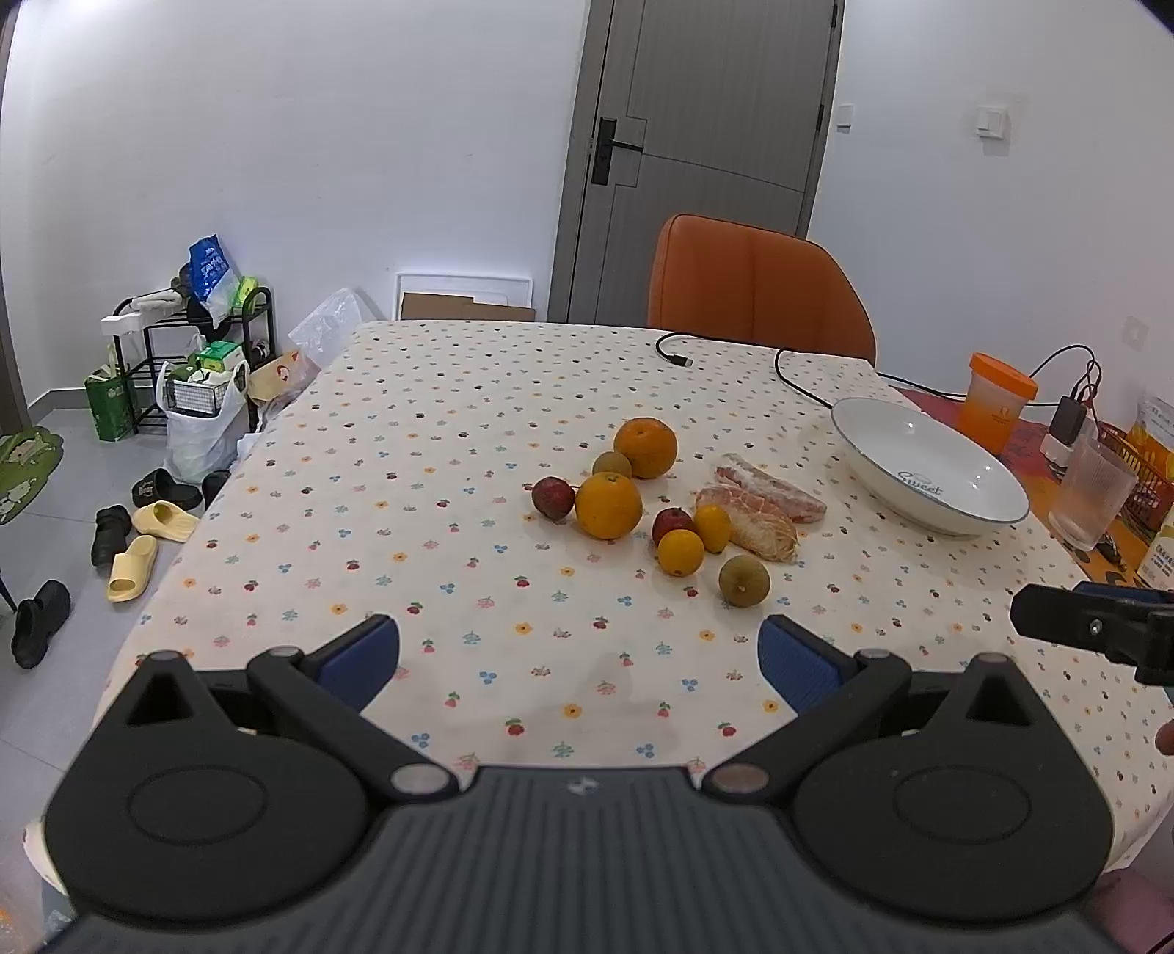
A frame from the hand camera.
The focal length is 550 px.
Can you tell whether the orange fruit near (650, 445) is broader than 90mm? No.
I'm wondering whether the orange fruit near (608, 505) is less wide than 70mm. Yes.
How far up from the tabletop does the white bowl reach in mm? It stands 38mm high.
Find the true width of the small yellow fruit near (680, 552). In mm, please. It's about 25mm across.
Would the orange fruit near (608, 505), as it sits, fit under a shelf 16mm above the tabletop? No.
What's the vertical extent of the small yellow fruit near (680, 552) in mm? I'd say 20mm.
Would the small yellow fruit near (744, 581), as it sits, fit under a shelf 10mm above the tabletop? No.
